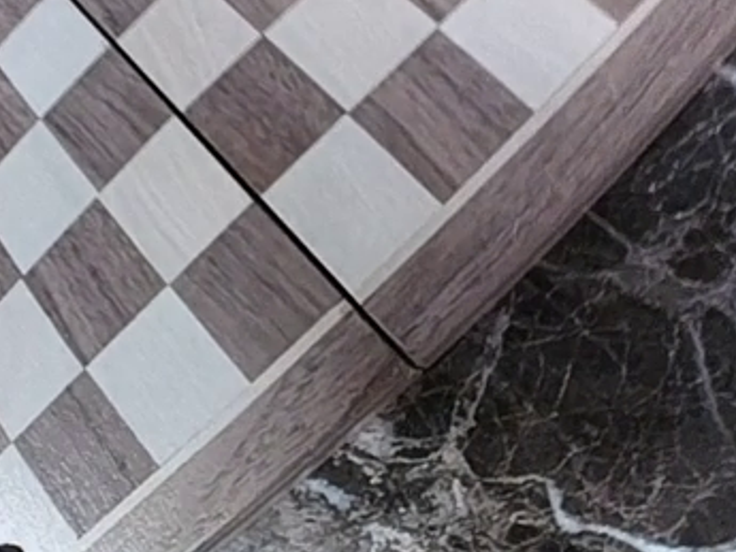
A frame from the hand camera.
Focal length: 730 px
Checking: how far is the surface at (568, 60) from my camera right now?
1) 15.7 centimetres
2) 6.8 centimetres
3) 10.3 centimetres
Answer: 1) 15.7 centimetres
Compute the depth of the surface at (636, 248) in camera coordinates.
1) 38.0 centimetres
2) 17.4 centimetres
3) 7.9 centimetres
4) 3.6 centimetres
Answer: 2) 17.4 centimetres
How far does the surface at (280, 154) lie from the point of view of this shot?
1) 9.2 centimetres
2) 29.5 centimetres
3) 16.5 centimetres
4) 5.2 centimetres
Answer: 3) 16.5 centimetres
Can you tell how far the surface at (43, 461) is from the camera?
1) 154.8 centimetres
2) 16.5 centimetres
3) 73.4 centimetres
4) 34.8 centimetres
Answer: 2) 16.5 centimetres
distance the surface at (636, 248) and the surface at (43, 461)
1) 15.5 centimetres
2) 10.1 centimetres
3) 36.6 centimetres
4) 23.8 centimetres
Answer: 1) 15.5 centimetres
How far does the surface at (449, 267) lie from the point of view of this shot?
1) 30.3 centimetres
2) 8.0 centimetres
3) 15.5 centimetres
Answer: 3) 15.5 centimetres
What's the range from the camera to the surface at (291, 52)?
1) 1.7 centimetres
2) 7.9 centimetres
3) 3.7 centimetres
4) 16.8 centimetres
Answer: 4) 16.8 centimetres
